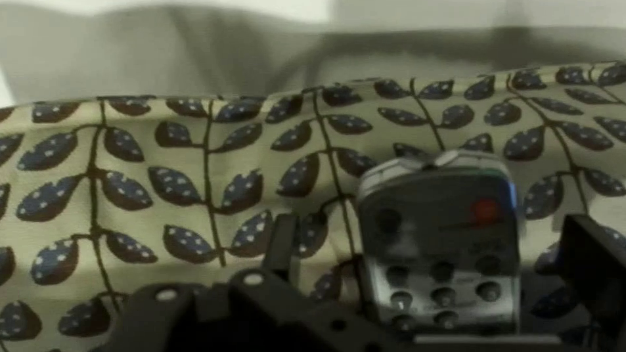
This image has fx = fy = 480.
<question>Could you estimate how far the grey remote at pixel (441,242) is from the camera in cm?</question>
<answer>14.4 cm</answer>
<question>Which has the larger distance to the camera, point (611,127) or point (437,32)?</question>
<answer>Point (437,32)</answer>
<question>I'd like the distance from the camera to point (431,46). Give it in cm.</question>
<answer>26.2 cm</answer>
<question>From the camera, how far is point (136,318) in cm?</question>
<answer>10.1 cm</answer>
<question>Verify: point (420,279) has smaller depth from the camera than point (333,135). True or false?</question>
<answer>True</answer>
